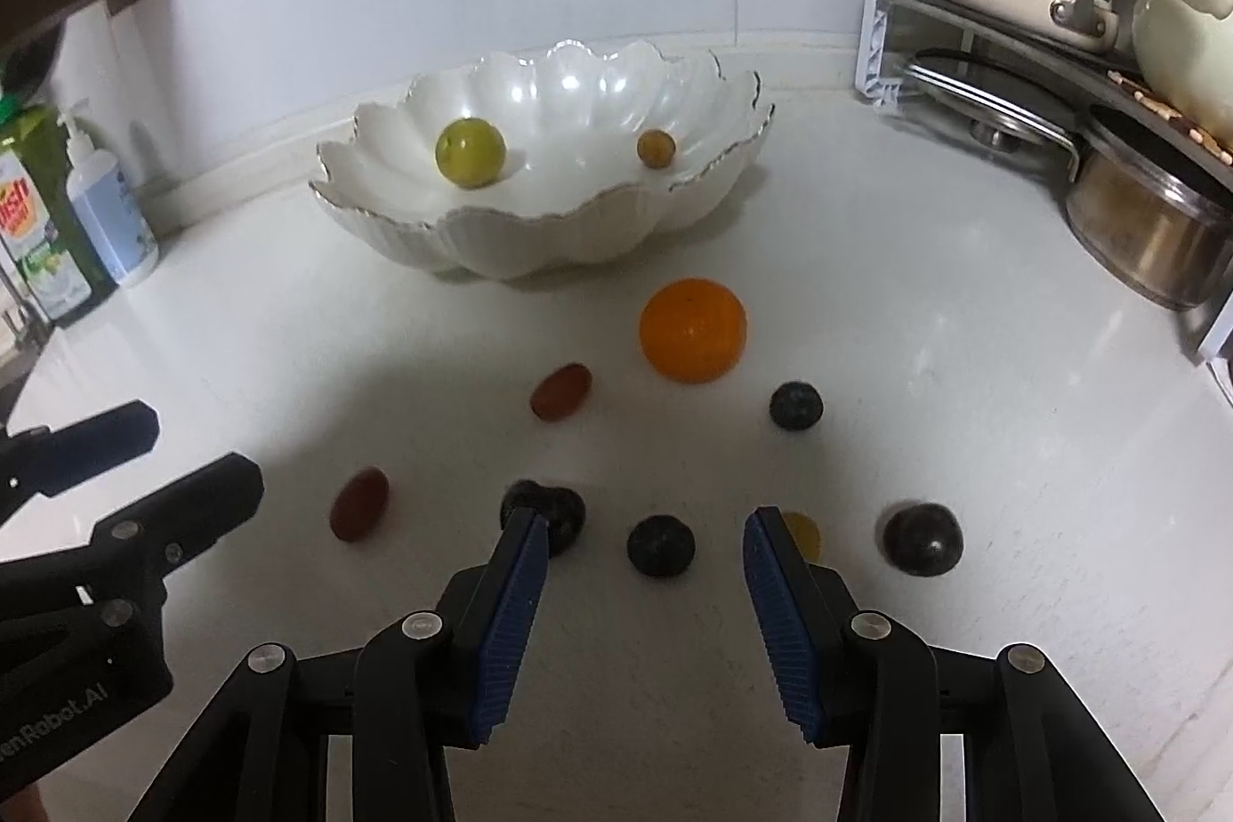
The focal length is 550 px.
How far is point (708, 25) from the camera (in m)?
0.439
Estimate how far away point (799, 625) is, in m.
0.073
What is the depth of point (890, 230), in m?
0.315
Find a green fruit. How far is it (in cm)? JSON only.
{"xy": [471, 149], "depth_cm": 32.1}
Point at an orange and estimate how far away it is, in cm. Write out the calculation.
Location: (693, 321)
Opposite edges: (639, 330), (745, 330)
Size in pixels = 745 − 639 = 106 px
Actual size ≈ 4.4 cm
Distance from the camera = focal length × actual size / size in pixels = 550 × 4.4 / 106 = 22.8 cm
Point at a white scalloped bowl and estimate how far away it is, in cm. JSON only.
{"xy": [372, 181], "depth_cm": 31.8}
